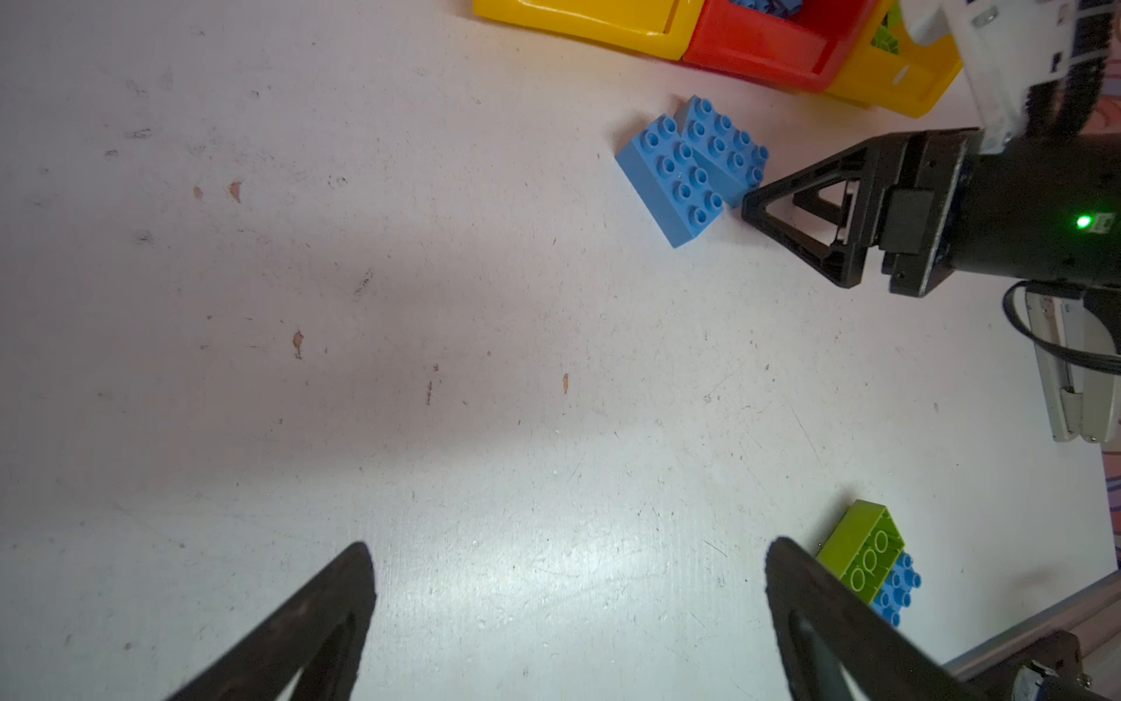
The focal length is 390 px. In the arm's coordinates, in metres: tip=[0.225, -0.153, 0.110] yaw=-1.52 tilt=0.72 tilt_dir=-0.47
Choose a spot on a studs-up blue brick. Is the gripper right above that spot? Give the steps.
Studs-up blue brick: at (660, 166)
Spot straight below the gripper: (478, 486)
Offset right in the image ≈ 0.092 m
Offset up in the image ≈ 0.160 m
Image right, in the arm's axes = (cos(yaw), sin(yaw)) = (cos(-1.52), sin(-1.52)) = (0.051, -0.999)
Image up, in the arm's axes = (-sin(yaw), cos(yaw)) = (0.999, 0.051)
Move = offset right × image right + offset up × image up = 0.092 × (0.051, -0.999) + 0.160 × (0.999, 0.051) = (0.165, -0.084) m
Target = tip + move = (0.225, -0.153) + (0.165, -0.084) = (0.390, -0.237) m
Distance to move = √(0.165² + (-0.084)²) = 0.185 m
Lined up (within 0.02 m)? 0.185 ≥ 0.02, so no
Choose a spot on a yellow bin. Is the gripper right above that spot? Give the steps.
Yellow bin: at (651, 27)
Spot straight below the gripper: (478, 486)
Offset right in the image ≈ 0.080 m
Offset up in the image ≈ 0.225 m
Image right, in the arm's axes = (cos(yaw), sin(yaw)) = (cos(-1.52), sin(-1.52)) = (0.051, -0.999)
Image up, in the arm's axes = (-sin(yaw), cos(yaw)) = (0.999, 0.051)
Move = offset right × image right + offset up × image up = 0.080 × (0.051, -0.999) + 0.225 × (0.999, 0.051) = (0.229, -0.068) m
Target = tip + move = (0.225, -0.153) + (0.229, -0.068) = (0.454, -0.221) m
Distance to move = √(0.229² + (-0.068)²) = 0.239 m
Lined up (within 0.02 m)? 0.239 ≥ 0.02, so no
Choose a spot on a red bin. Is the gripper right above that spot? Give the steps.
Red bin: at (791, 52)
Spot straight below the gripper: (478, 486)
Offset right in the image ≈ 0.180 m
Offset up in the image ≈ 0.241 m
Image right, in the arm's axes = (cos(yaw), sin(yaw)) = (cos(-1.52), sin(-1.52)) = (0.051, -0.999)
Image up, in the arm's axes = (-sin(yaw), cos(yaw)) = (0.999, 0.051)
Move = offset right × image right + offset up × image up = 0.180 × (0.051, -0.999) + 0.241 × (0.999, 0.051) = (0.250, -0.168) m
Target = tip + move = (0.225, -0.153) + (0.250, -0.168) = (0.475, -0.321) m
Distance to move = √(0.250² + (-0.168)²) = 0.301 m
Lined up (within 0.02 m)? 0.301 ≥ 0.02, so no
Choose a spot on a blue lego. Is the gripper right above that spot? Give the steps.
Blue lego: at (905, 580)
Spot straight below the gripper: (478, 486)
Offset right in the image ≈ 0.284 m
Offset up in the image ≈ -0.074 m
Image right, in the arm's axes = (cos(yaw), sin(yaw)) = (cos(-1.52), sin(-1.52)) = (0.051, -0.999)
Image up, in the arm's axes = (-sin(yaw), cos(yaw)) = (0.999, 0.051)
Move = offset right × image right + offset up × image up = 0.284 × (0.051, -0.999) + (-0.074) × (0.999, 0.051) = (-0.059, -0.287) m
Target = tip + move = (0.225, -0.153) + (-0.059, -0.287) = (0.166, -0.440) m
Distance to move = √((-0.059)² + (-0.287)²) = 0.293 m
Lined up (within 0.02 m)? 0.293 ≥ 0.02, so no
